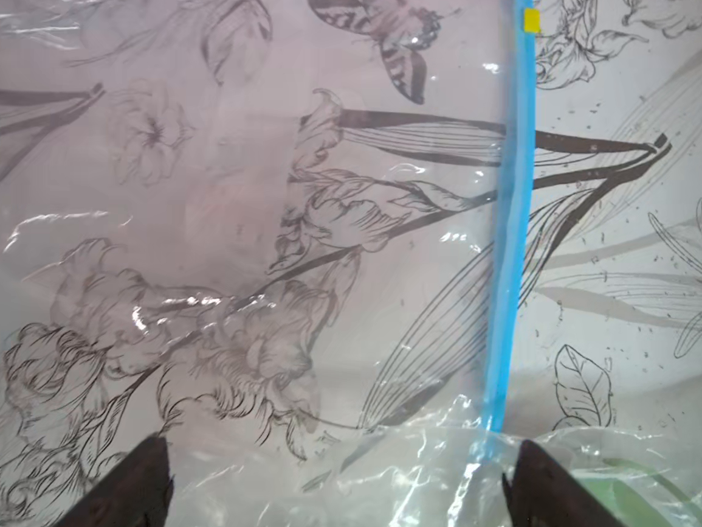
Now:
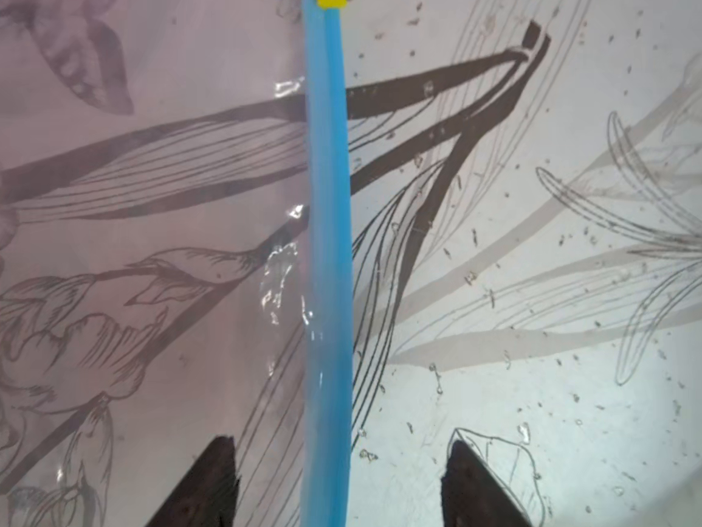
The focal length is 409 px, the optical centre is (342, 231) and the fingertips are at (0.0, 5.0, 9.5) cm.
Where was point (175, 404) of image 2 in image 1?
[399, 266]
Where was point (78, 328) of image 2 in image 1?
[357, 204]
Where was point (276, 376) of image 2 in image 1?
[464, 273]
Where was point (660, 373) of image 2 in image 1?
out of view
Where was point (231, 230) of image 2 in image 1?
[460, 184]
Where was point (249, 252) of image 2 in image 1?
[467, 198]
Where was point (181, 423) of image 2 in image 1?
[400, 278]
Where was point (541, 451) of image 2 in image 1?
[616, 379]
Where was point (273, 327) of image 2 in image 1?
[469, 245]
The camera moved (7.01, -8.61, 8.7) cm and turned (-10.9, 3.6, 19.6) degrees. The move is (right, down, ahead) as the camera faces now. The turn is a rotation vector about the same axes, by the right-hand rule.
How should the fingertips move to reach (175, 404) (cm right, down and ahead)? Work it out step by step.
Match in image 1: (399, 266)
Lens distortion: small
Corrected for the turn = (399, 266) rotated by (10.9, -3.6, -19.6) degrees = (369, 173)
Shift in y = 173 - 404 = -231 px
Pixels from centre = 173 - 231 = -58 px
Depth = (focal length * move down - pixels from centre * move ahead) / shift = (409 * (-8.61) - (-58) * 8.7) / (-231) = (-3521.49 - (-504.6)) / (-231) = -3016.89 / (-231) = 13.1 cm
Right of the camera ≈ -5.3 cm
Down from the camera ≈ 5.2 cm
Offset = (right, down, depth) - fingertips = (-5.3, 5.2, 13.1) - (0.0, 5.0, 9.5) = (-5.3, 0.2, 3.6) cm
If I closed now, would that point be between the fingertips? no
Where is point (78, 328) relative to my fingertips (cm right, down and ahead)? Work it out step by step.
Match in image 1: (357, 204)
Lens distortion: small
Corrected for the turn = (357, 204) rotated by (10.9, -3.6, -19.6) degrees = (308, 126)
Shift in x = 308 - 78 = 230 px
Pixels from centre = 308 - 342 = -34 px
Depth = (focal length * move right - pixels from centre * move ahead) / shift = (409 * 7.01 - (-34) * 8.7) / 230 = (2867.09 - (-295.8)) / 230 = 3162.89 / 230 = 13.8 cm
Right of the camera ≈ -8.9 cm
Down from the camera ≈ 3.1 cm
Offset = (right, down, depth) - fingertips = (-8.9, 3.1, 13.8) - (0.0, 5.0, 9.5) = (-8.9, -1.9, 4.3) cm
If I closed now, would that point be between the fingertips? no
